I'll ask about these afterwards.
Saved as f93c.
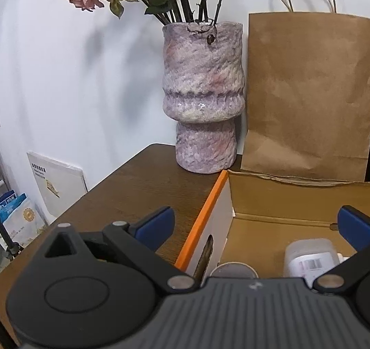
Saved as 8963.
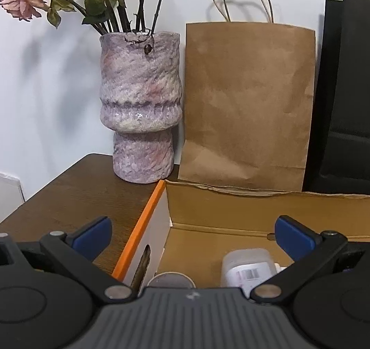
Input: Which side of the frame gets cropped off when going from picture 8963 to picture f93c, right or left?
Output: right
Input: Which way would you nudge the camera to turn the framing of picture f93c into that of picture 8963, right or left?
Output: right
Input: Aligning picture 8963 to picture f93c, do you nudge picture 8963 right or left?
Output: right
